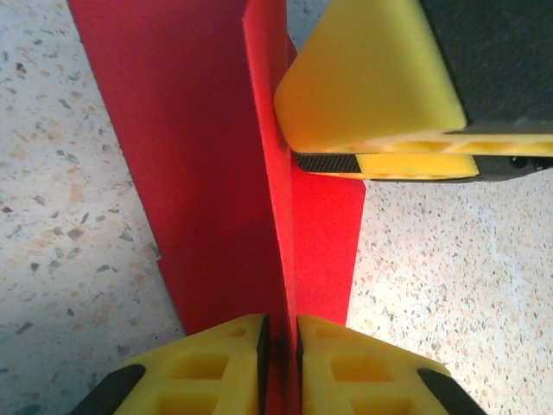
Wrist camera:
the surface at (524,341) vs the paper near (216,172) depth delta - 7.5 cm.
the surface at (308,368)/the surface at (200,59) farther from lens - The surface at (200,59).
more distant of the surface at (467,386) / the surface at (176,239) - The surface at (467,386).
the surface at (171,169) camera distance - 10.6 cm.
depth at the surface at (49,69) - 9.8 cm.
the surface at (467,386) → the paper near (216,172) length - 14.8 cm.
